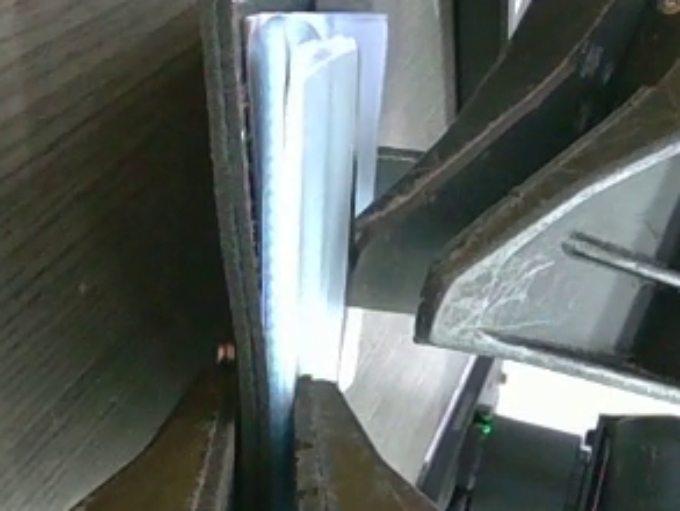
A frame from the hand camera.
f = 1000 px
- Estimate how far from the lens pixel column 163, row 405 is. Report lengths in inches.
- 7.5 in
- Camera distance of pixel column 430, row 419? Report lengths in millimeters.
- 491 mm
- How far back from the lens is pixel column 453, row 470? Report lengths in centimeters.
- 52.6 cm
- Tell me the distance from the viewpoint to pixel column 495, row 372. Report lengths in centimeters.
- 59.9 cm
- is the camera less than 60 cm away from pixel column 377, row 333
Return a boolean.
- True
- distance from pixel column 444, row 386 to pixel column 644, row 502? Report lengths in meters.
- 0.113 m
